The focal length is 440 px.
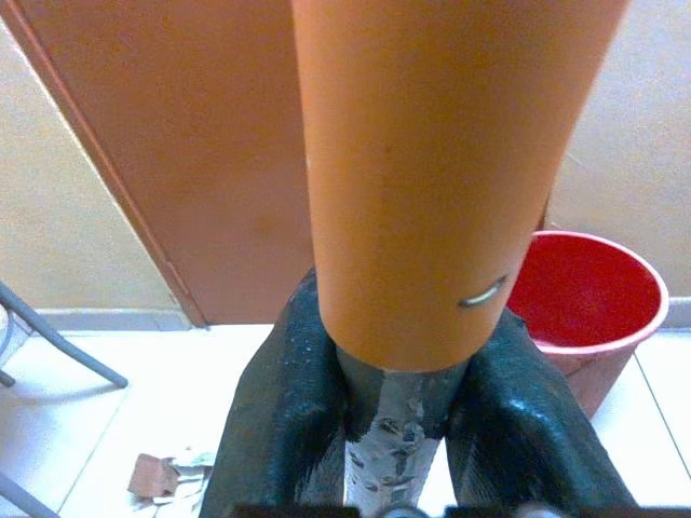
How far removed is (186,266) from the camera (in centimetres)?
99.4

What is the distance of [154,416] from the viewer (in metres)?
0.96

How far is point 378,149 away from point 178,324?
3.854 ft

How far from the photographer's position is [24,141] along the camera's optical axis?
843mm

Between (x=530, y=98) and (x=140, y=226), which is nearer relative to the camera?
(x=530, y=98)

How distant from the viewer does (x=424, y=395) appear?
0.06 meters

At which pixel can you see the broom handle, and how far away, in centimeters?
[432,163], 4.7 centimeters

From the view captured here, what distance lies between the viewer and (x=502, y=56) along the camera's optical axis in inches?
1.58

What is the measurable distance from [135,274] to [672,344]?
117.1 centimetres

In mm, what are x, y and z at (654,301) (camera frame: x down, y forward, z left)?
(63, 667, -466)

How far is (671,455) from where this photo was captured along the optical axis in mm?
737

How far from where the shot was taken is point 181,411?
95.6 centimetres

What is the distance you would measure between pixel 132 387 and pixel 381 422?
1121 mm

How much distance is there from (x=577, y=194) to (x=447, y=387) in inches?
31.86

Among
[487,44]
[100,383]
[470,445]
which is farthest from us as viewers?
[100,383]

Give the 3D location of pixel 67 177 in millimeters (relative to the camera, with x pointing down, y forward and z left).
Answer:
(-168, 883, 572)

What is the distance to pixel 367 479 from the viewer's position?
8.4cm

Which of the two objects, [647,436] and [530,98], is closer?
[530,98]
